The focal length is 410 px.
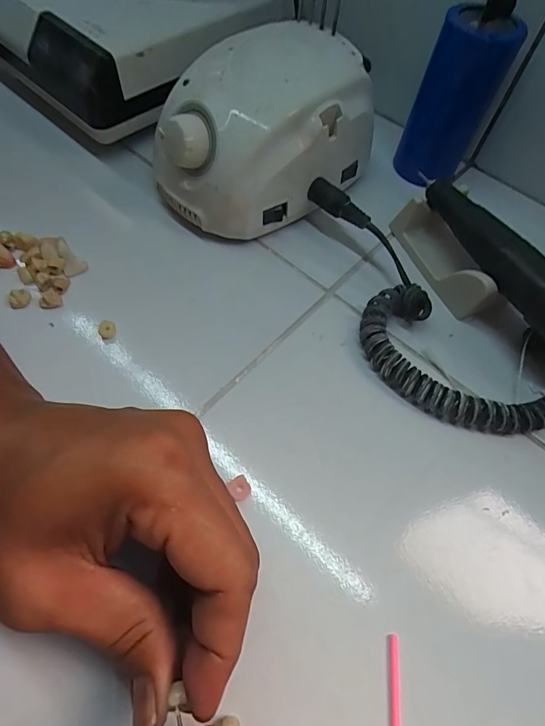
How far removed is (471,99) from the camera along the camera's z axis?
280 millimetres

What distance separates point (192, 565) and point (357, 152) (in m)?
0.276

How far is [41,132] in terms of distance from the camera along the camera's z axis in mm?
317

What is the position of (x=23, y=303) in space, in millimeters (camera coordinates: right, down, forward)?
(-148, -35, 242)

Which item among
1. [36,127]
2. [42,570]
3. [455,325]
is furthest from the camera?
[36,127]

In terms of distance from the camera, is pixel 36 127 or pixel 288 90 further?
pixel 36 127

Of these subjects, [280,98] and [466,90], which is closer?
[280,98]

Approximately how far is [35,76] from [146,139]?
0.077 metres

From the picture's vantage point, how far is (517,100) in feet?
0.989

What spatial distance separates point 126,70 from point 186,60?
0.131ft

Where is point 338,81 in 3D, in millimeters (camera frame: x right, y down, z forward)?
(41, -172, 249)

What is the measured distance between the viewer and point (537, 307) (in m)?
0.221

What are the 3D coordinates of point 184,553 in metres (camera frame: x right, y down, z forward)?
(-0.028, 0.060, 0.129)

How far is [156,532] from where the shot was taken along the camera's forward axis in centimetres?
12.8

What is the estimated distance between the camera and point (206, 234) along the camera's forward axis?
27.6cm

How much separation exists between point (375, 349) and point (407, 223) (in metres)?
0.108

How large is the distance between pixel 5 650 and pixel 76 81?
310 millimetres

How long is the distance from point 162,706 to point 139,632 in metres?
0.023

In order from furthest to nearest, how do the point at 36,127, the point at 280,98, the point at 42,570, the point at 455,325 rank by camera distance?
1. the point at 36,127
2. the point at 455,325
3. the point at 280,98
4. the point at 42,570

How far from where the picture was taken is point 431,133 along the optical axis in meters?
0.300

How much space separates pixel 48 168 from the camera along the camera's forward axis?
333mm

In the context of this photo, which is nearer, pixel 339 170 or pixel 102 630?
pixel 102 630

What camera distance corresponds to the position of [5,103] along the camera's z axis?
32.1 cm
